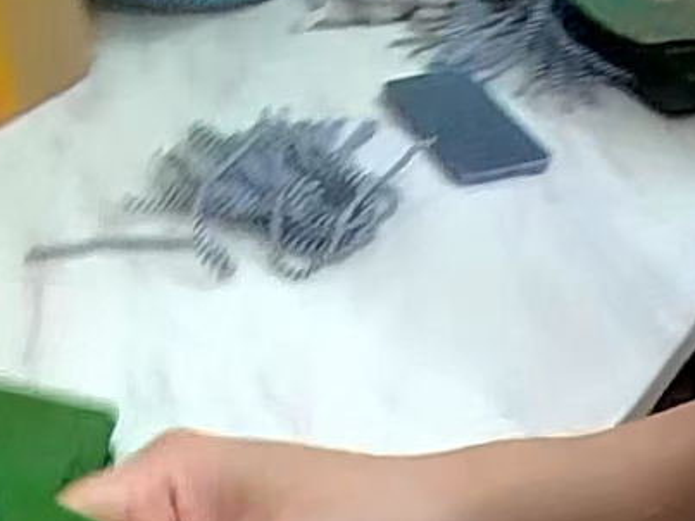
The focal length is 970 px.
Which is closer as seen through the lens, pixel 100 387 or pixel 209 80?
pixel 100 387

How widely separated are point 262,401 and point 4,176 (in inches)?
9.38

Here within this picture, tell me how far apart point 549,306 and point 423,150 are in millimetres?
143

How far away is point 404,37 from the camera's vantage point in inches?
32.66

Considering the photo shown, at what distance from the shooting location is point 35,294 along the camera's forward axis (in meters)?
0.554

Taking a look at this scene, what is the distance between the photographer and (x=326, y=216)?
585mm

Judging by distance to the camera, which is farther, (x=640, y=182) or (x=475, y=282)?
(x=640, y=182)

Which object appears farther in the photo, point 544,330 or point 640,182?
point 640,182

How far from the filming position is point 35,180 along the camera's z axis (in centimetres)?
62.9

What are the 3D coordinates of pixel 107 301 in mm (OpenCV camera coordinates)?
(-136, 23, 550)

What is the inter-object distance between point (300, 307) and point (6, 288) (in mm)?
169

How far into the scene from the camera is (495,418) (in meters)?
0.523

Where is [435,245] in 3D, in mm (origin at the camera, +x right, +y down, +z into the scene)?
(52, -9, 576)

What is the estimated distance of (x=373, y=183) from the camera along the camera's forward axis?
60.5 centimetres

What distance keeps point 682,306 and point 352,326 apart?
0.615 ft

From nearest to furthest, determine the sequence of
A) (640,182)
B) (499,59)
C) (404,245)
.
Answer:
1. (404,245)
2. (640,182)
3. (499,59)

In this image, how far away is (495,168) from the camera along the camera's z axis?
0.647 metres

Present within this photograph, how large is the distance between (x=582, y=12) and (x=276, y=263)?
38.1 cm

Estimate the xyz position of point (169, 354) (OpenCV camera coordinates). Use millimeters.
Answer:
(-97, 51, 530)

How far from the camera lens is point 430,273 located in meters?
0.562

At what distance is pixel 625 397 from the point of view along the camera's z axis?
520 millimetres

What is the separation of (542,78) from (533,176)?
0.455 ft

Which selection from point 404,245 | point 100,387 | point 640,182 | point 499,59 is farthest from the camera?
point 499,59
